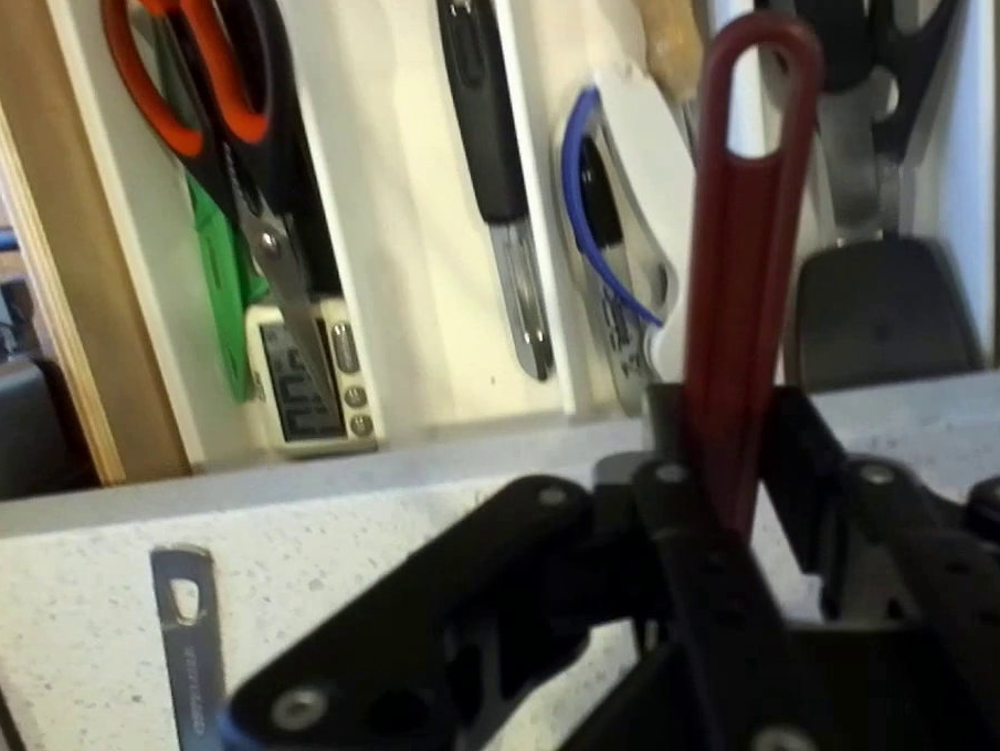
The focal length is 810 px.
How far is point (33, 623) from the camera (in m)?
0.30
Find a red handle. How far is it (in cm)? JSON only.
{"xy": [747, 188], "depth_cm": 14.0}
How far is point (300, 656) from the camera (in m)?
0.09
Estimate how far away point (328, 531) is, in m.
0.28
